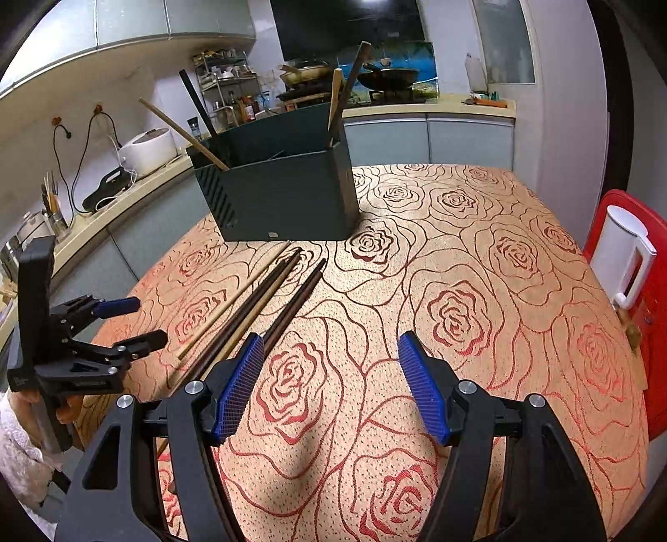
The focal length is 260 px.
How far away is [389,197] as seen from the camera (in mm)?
391

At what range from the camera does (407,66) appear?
3.593 ft

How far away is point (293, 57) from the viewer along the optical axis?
1.137m

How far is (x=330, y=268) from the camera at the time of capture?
0.279 meters

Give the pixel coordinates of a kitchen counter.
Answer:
(124,195)

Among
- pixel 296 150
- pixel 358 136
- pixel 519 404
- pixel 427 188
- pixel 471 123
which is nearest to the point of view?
pixel 519 404

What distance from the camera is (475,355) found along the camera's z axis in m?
0.163

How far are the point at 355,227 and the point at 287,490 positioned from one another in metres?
0.301

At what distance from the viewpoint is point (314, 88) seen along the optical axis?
1.027m

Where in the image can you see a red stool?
(644, 296)

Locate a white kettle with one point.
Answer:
[621,249]

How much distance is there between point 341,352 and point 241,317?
0.353 ft

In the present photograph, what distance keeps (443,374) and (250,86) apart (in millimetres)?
1905

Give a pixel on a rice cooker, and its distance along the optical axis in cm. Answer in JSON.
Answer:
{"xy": [146, 150], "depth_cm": 82.7}

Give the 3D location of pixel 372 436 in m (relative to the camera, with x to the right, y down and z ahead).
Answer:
(0.026, 0.102, 0.137)

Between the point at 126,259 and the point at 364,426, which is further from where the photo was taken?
the point at 126,259

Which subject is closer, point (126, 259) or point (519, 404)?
point (519, 404)

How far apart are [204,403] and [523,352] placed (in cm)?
20.8

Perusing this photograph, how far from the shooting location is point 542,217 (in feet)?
0.910

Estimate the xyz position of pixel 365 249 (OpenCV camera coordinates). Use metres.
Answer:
(0.039, -0.028, 0.294)

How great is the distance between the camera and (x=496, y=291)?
204mm
